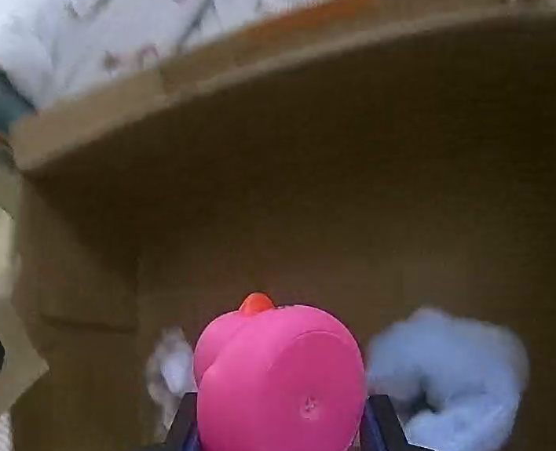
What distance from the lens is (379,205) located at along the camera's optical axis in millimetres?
256

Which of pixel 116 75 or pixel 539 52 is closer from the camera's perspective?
pixel 539 52

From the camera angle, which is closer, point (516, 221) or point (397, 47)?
point (397, 47)

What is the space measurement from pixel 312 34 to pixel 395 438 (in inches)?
12.31

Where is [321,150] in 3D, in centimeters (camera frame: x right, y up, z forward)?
(2.2, 3.9, 24.9)

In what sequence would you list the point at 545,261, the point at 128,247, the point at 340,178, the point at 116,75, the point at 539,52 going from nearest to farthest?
the point at 539,52, the point at 545,261, the point at 340,178, the point at 128,247, the point at 116,75

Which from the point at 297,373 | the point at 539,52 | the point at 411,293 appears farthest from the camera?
the point at 411,293

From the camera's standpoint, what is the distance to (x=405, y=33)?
159 mm

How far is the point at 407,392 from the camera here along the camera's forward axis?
0.177 meters

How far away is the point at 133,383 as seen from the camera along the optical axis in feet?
0.967

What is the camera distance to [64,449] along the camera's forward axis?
232 millimetres

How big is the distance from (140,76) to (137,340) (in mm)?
210

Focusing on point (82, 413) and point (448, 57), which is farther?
point (82, 413)

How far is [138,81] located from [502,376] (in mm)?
333

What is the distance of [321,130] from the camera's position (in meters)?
0.227

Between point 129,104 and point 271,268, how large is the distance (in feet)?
0.587

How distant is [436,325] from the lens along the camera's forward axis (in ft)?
0.601

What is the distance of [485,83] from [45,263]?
0.243 m

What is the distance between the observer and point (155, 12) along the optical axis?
645 mm

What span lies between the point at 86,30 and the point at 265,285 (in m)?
0.582

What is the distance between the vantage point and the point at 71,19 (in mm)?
673

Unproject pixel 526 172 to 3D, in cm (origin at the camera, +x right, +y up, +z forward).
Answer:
(12.6, 3.0, 22.3)

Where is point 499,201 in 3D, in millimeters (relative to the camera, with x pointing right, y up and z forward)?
(112, 14, 227)
